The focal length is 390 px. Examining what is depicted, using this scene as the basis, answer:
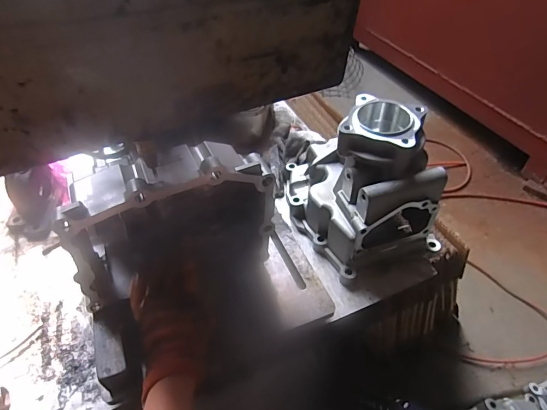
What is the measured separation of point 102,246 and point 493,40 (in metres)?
1.446

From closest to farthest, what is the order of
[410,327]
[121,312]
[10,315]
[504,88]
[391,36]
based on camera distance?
1. [121,312]
2. [10,315]
3. [410,327]
4. [504,88]
5. [391,36]

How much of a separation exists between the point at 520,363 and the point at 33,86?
1.174m

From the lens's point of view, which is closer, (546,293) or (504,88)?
(546,293)

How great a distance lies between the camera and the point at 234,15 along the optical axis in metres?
0.230

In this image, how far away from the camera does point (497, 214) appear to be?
133.4 cm

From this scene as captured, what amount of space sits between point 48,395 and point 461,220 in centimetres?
126.3

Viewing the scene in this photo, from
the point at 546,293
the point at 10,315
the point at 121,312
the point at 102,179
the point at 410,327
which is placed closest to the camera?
the point at 102,179

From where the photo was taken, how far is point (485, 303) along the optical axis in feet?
3.828

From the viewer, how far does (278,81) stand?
0.925 feet

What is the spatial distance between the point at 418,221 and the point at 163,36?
0.509m

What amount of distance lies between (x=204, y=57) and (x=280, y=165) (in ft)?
1.520

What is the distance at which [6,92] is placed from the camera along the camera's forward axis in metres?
0.204

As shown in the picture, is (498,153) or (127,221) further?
(498,153)

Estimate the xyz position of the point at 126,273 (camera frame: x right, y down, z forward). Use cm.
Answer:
(-18.8, 8.7, 48.3)

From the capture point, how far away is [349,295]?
1.814ft

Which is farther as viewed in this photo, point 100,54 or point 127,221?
point 127,221

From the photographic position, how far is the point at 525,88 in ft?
4.332

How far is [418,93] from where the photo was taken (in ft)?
5.831

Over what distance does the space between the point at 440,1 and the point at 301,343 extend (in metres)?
1.515

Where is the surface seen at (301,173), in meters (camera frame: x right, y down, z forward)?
(0.046, -0.053, 0.663)

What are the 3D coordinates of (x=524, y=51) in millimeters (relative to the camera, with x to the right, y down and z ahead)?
(788, -484, 1290)

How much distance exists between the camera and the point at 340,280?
567mm
